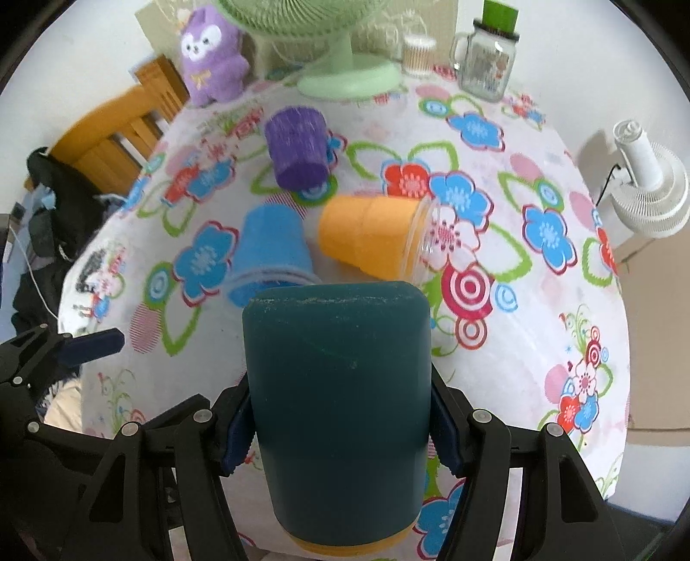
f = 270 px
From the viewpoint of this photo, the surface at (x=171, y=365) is 8.9 in away.
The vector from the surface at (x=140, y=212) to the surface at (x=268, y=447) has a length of 15.8 in.
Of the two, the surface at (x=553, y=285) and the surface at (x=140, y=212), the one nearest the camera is the surface at (x=553, y=285).
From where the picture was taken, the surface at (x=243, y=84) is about 15.1 in away.
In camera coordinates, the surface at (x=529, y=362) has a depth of 7.5 in.
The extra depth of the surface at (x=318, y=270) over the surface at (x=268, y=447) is 6.3 in.
